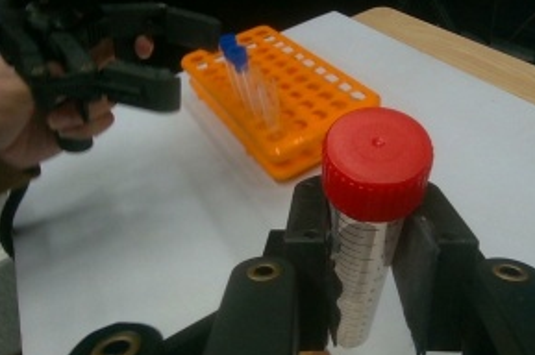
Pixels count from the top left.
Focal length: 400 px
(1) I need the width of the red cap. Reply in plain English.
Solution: From the image, the width of the red cap is estimated at 2.0 centimeters.
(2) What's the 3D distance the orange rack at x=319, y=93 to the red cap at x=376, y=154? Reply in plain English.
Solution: The distance separating the orange rack at x=319, y=93 and the red cap at x=376, y=154 is roughly 33.1 centimeters.
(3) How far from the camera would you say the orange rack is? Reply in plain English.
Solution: The orange rack sits 39.5 centimeters from the camera.
